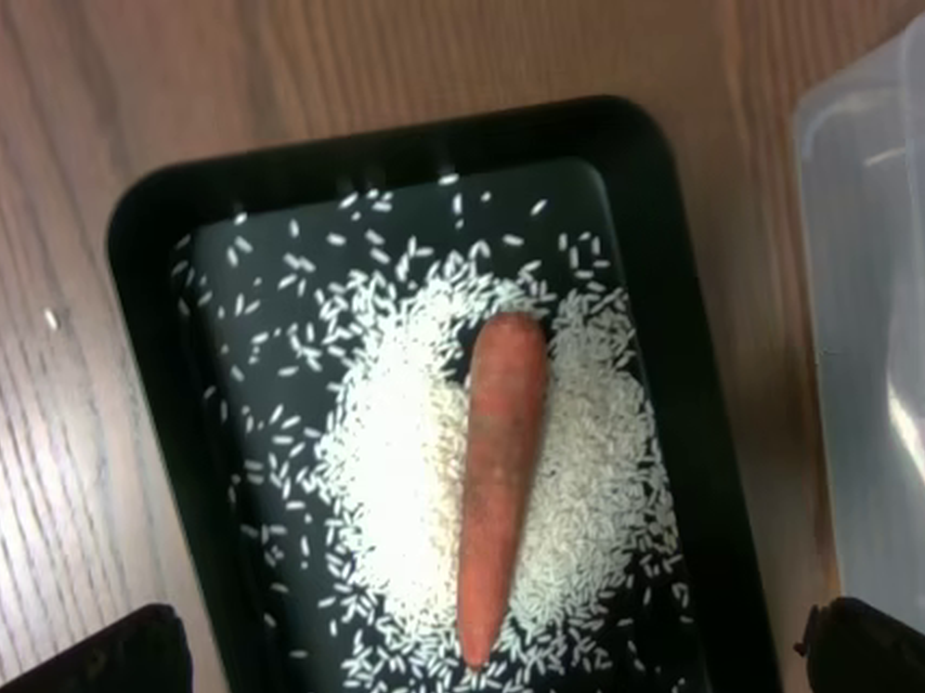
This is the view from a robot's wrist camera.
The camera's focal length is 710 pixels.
- fingertips to the dark serving tray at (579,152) under 20 in?
[A] Yes
[B] No
- A
- Tell me the distance between the camera and the carrot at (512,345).
[A] 10 in
[B] 5 in
- A
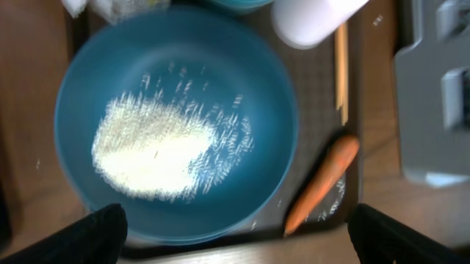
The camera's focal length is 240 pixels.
- fingertips to the small carrot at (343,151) under 10 in?
[A] Yes
[B] No
- A
- Tell me the distance between the camera and the dark serving tray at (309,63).
[A] 21 in
[B] 11 in
- B
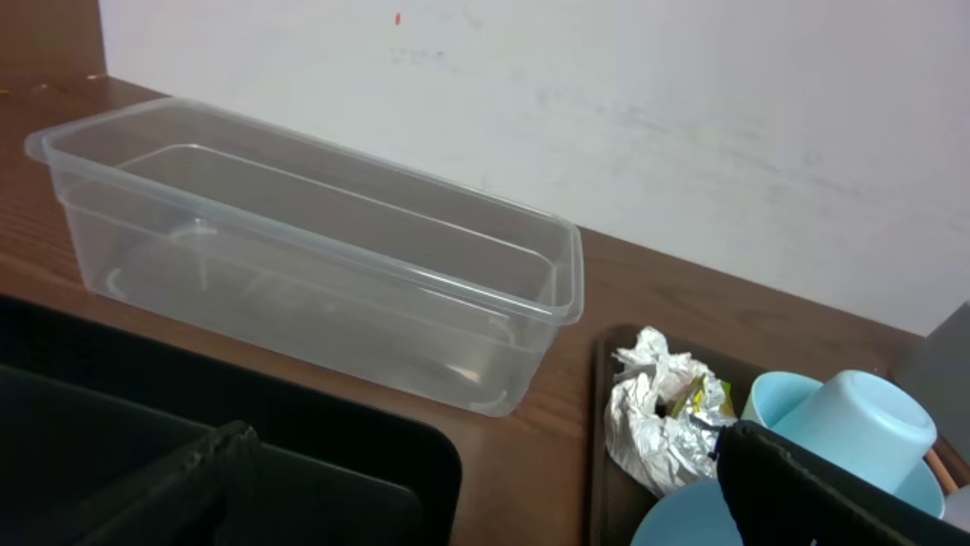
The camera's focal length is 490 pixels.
- fingertips to the dark serving tray at (112,396) under 20 in?
[A] Yes
[B] No
- A
